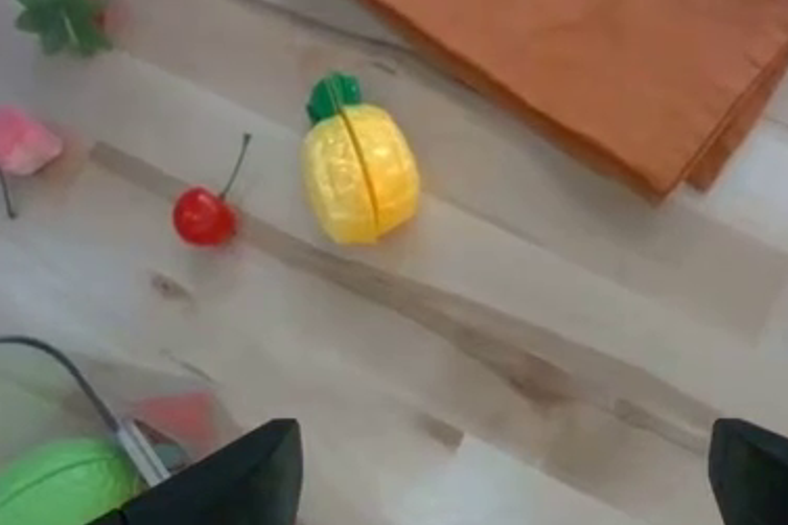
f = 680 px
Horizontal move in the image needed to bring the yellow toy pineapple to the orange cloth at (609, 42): right.
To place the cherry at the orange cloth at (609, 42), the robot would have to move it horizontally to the right in the image.
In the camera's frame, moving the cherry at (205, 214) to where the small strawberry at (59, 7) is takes 3 inches to the left, 4 inches up and 0 inches forward.
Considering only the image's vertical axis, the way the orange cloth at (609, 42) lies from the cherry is up.
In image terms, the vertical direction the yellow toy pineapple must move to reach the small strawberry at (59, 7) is up.
